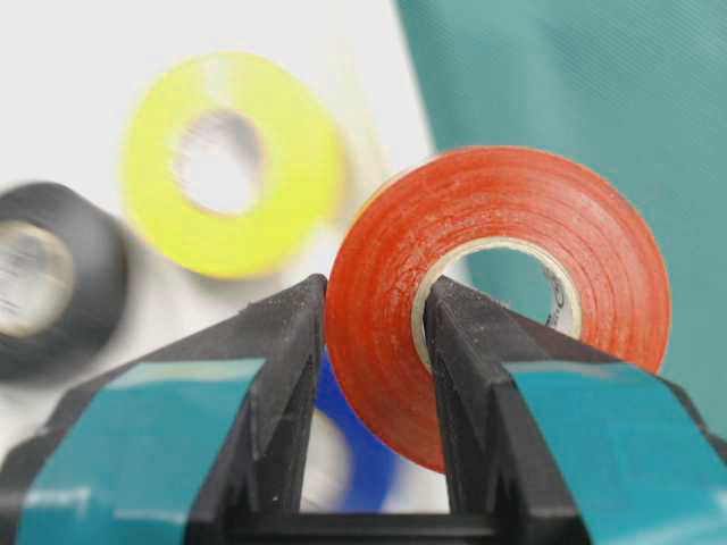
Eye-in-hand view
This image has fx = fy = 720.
Is pixel column 187, row 343 set back farther from the camera than pixel column 287, row 148?
Options: Yes | No
No
Let me know whether pixel column 119, row 99 is farther from the camera than 60cm.
Options: No | Yes
No
If I'm looking through this camera, how far away is pixel column 160, row 388?
Options: 4.1cm | 8.8cm | 40.5cm | 18.9cm
8.8cm
